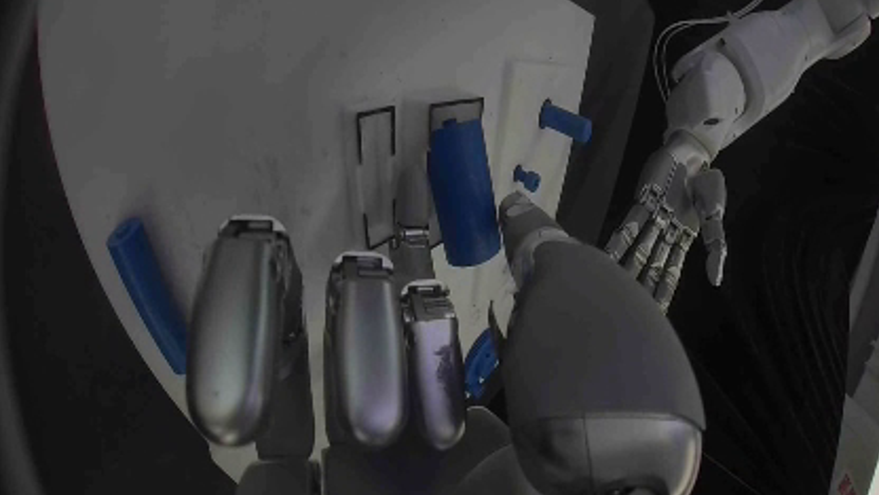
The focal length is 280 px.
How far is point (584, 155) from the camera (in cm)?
37.7
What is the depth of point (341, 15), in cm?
9.5
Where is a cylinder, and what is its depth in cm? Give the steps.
Position in the image: (457, 161)
Edges: (434, 197), (490, 188)
Apparent span = sqrt((490 - 434)^2 + (197 - 188)^2) = 57 px
Physical span: about 2.8 cm
Depth = focal length * physical span / apparent span = 280 * 2.8 / 57 = 13.8 cm
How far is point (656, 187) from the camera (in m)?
0.30
